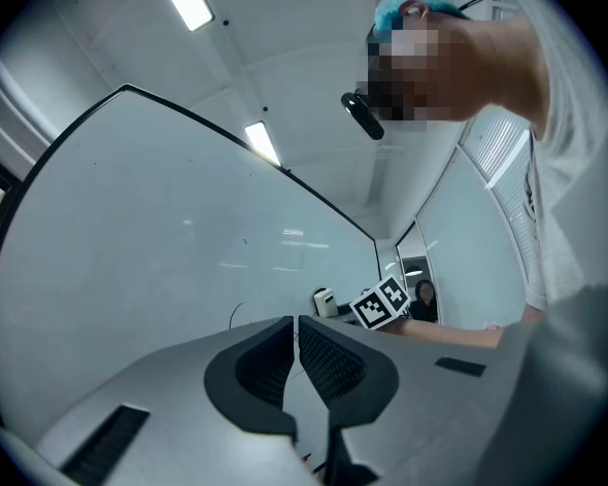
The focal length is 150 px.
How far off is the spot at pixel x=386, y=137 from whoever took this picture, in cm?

~186.3 centimetres.

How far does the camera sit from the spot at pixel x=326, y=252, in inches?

~18.7 inches.

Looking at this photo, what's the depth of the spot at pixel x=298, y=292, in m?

~0.341 metres.

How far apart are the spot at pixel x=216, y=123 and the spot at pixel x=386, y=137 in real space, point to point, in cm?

~225.4 centimetres.

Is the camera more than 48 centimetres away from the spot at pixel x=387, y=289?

Nope.

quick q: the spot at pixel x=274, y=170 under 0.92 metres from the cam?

Yep.

